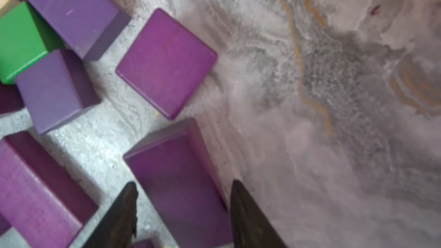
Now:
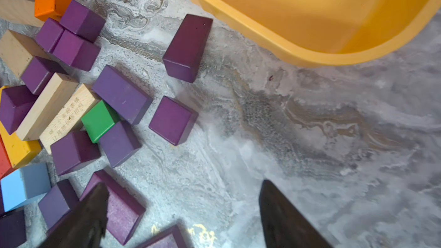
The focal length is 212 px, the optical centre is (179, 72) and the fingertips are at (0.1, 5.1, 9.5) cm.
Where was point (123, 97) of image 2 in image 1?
[70, 1]
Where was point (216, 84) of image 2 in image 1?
[261, 6]
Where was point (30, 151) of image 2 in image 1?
out of view
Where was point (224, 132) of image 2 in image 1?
[262, 101]
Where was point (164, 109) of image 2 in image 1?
[150, 39]
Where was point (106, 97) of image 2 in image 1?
out of view
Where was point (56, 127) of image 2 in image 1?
out of view
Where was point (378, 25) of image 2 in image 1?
out of view
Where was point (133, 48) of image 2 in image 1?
out of view
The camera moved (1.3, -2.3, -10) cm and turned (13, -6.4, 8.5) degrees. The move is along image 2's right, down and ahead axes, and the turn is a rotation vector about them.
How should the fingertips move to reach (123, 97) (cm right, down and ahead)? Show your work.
Same point in image 1: (70, 1)
Lens distortion: small, but non-square pixels can throw off triangulation
Depth ≈ 21.2 cm
Right of the camera ≈ -5.6 cm
Down from the camera ≈ 2.3 cm
From the fingertips = (right, down, depth) − fingertips = (-5.6, 2.3, 21.2) − (0.1, 5.1, 9.5) = (-5.7, -2.8, 11.7) cm
If I closed now, would that point be between the fingertips? no
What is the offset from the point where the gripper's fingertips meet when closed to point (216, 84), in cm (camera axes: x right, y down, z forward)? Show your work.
Same point in image 1: (261, 6)
Lens distortion: small
With the camera's turn undone = (261, 6) rotated by (-13, 6.4, -8.5) degrees = (277, 41)
Disparity in x = 277 − 216 = 61 px
Pixels from centre = 277 − 179 = 98 px
Depth = (focal length × move right − pixels from centre × move ahead) / disparity = (212 × 1.3 − 98 × (-10)) / 61 = (275.6 − (-980)) / 61 = 1255.6 / 61 = 20.6 cm
Right of the camera ≈ 3.6 cm
Down from the camera ≈ 1.0 cm
From the fingertips = (right, down, depth) − fingertips = (3.6, 1.0, 20.6) − (0.1, 5.1, 9.5) = (3.5, -4.1, 11.1) cm
If I closed now, would that point be between the fingertips? no
